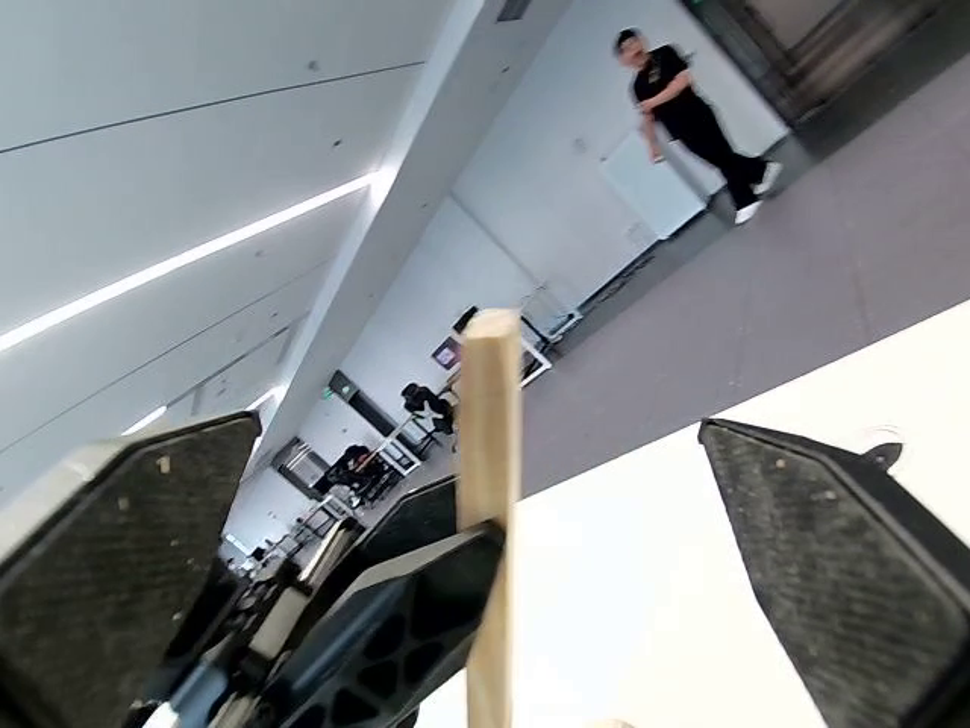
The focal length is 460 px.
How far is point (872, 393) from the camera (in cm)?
35.6
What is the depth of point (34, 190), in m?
1.973
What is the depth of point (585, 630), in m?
0.416
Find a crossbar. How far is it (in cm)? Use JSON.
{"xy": [488, 486], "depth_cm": 12.2}
